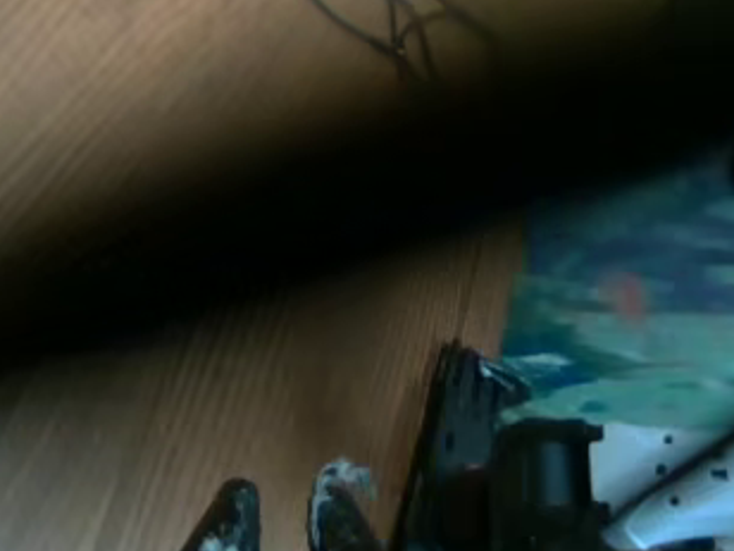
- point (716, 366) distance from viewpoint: 127.9 centimetres
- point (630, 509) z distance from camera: 44.4 centimetres
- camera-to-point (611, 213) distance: 109.8 centimetres
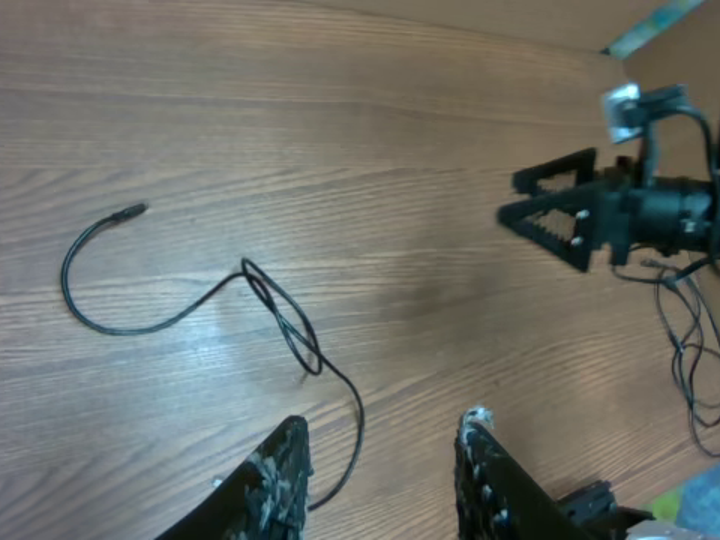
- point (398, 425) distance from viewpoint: 58.2 centimetres
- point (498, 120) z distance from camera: 79.4 centimetres
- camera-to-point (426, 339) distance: 62.8 centimetres
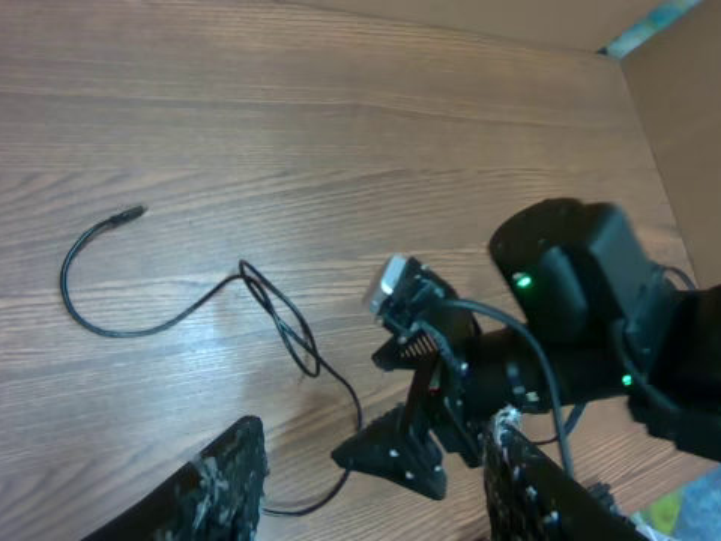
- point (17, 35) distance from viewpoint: 52.8 centimetres
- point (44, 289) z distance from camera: 47.5 centimetres
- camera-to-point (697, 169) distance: 89.4 centimetres
